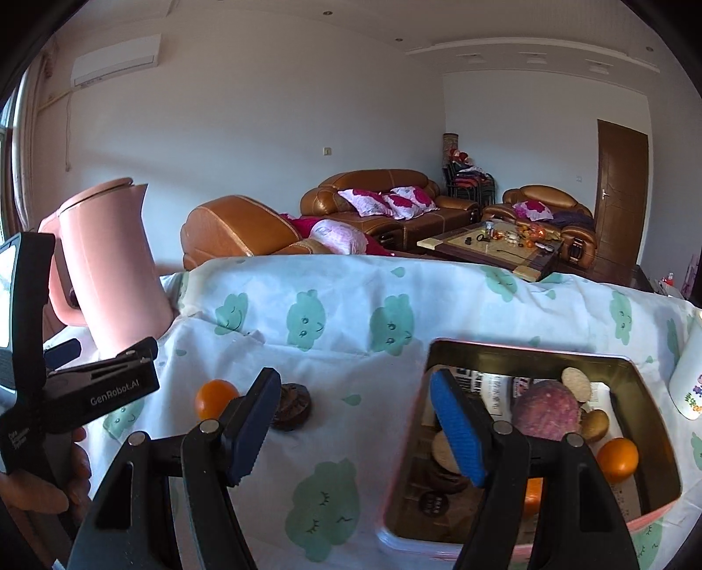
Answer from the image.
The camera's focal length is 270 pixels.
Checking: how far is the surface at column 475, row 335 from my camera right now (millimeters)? 242 mm, roughly.
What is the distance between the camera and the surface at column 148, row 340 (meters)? Roughly 0.164 m.
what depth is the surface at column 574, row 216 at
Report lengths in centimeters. Close to 240.4 cm.
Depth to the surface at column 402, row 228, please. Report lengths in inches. Depth: 87.0 in.
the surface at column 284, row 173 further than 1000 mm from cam yes
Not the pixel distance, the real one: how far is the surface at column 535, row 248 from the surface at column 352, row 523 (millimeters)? Roughly 1958 mm.
